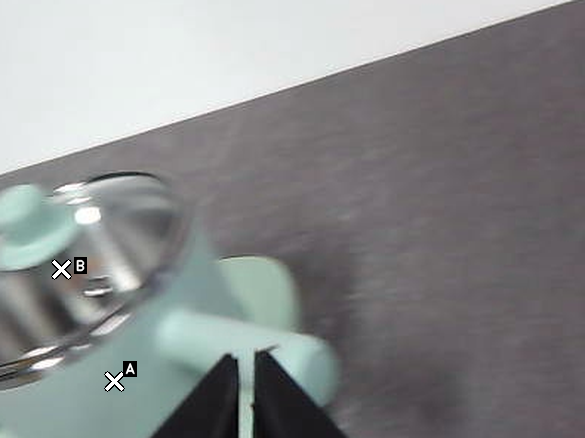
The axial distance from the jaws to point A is 16cm.
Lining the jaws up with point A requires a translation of 6cm to the left and 11cm down.
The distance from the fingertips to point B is 25cm.
